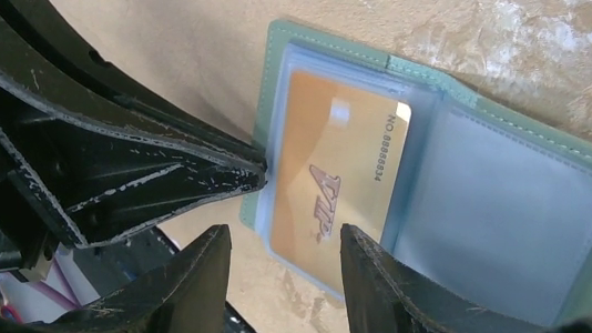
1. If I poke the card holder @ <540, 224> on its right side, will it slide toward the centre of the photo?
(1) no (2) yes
(2)
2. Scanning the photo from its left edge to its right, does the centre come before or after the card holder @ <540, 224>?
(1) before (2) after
(1)
